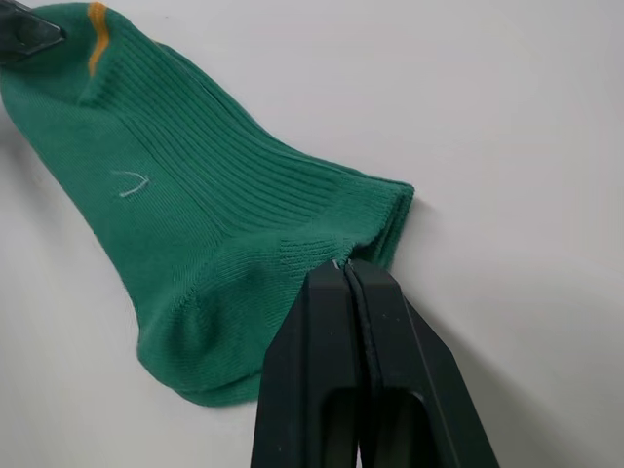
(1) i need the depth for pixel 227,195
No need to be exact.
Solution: It's 15 cm away.
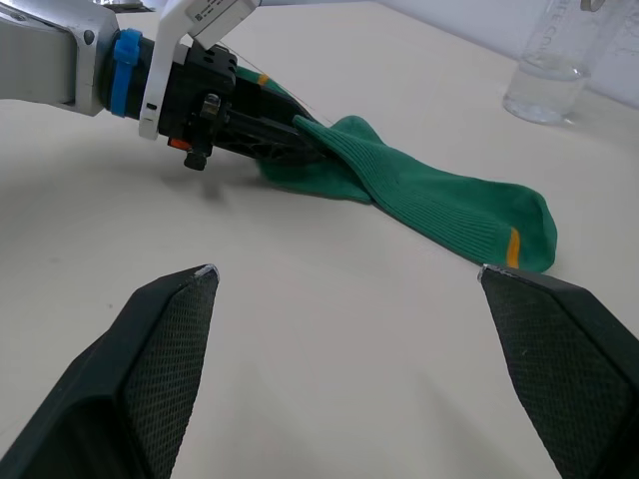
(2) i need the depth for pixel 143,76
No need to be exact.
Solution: It's 22 cm away.
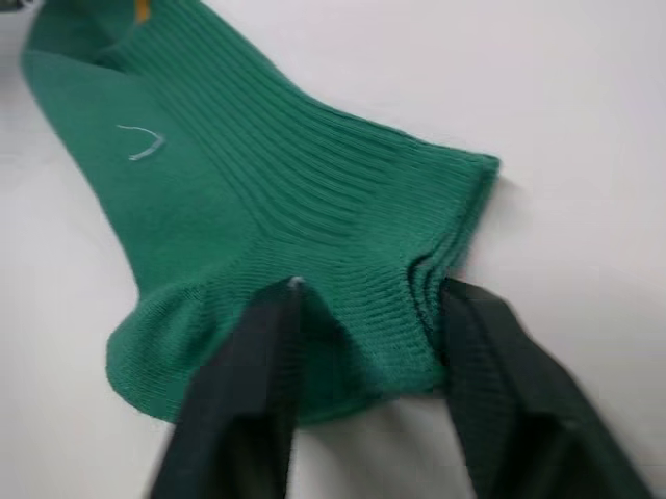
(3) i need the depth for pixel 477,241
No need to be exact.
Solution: It's 11 cm away.
